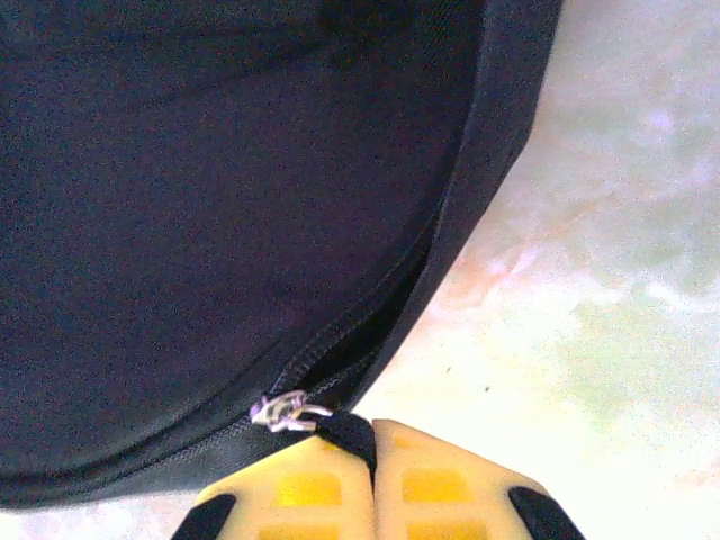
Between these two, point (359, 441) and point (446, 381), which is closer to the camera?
point (359, 441)

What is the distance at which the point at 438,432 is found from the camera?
0.183 metres

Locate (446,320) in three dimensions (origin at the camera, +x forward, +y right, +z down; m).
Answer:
(0.184, 0.035, 0.021)

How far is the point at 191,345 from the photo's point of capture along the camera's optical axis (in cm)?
17.2

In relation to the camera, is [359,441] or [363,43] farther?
[363,43]

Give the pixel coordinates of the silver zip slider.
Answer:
(287, 410)

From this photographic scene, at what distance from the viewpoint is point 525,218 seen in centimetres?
17.6

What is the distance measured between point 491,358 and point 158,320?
0.138 metres

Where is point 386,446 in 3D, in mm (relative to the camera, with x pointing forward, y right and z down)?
(78, 4, 31)

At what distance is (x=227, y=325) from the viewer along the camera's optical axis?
17.3cm

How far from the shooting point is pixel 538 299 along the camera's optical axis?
0.566 ft

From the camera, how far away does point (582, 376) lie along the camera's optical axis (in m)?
0.166

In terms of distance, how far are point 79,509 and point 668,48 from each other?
361 millimetres

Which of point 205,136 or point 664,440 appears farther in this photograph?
point 205,136

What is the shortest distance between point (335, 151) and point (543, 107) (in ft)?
0.281

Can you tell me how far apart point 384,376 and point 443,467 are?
12.1 cm

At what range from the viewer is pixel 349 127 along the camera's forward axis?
0.172 metres

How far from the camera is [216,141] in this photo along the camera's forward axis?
182 mm
